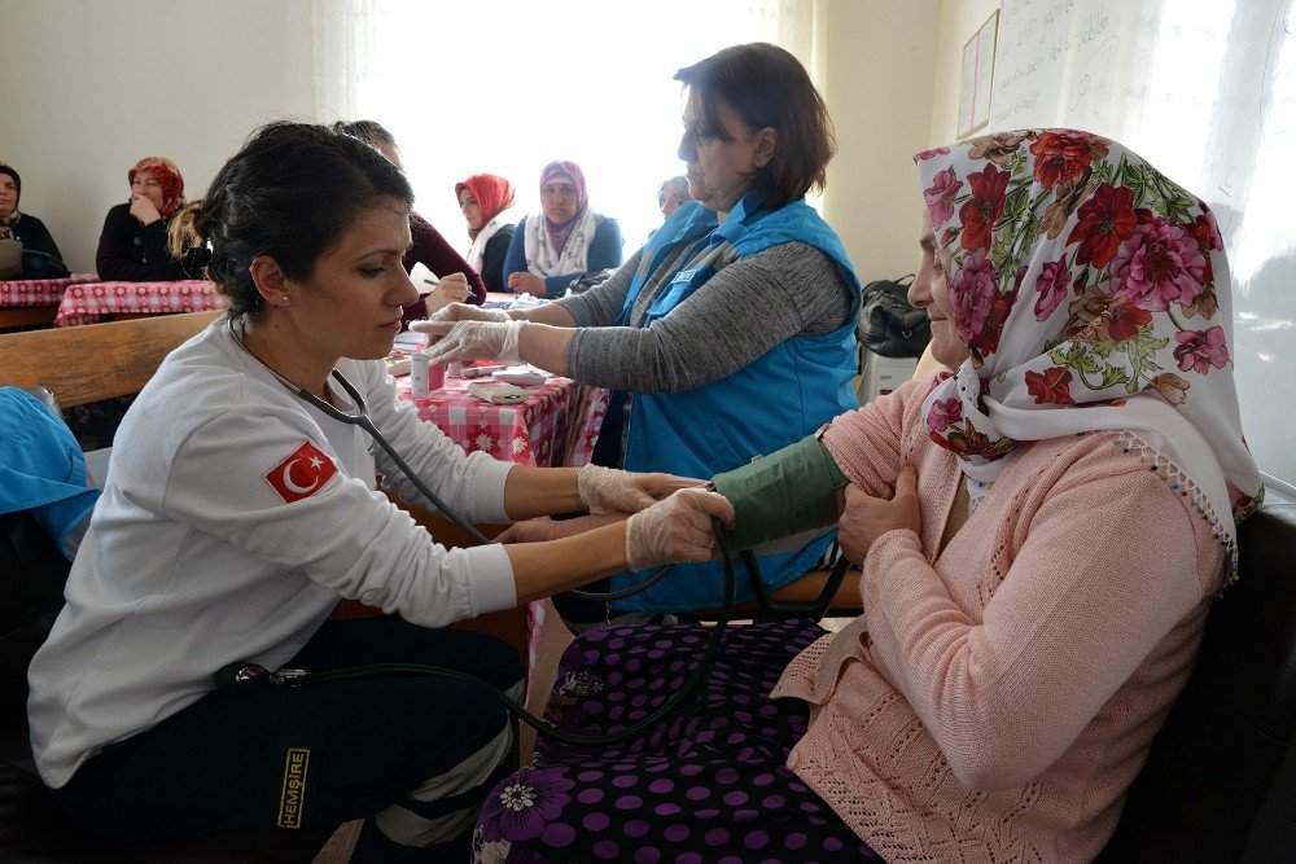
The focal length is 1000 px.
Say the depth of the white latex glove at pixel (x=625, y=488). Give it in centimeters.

120.8

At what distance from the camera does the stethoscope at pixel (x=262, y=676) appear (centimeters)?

91.8

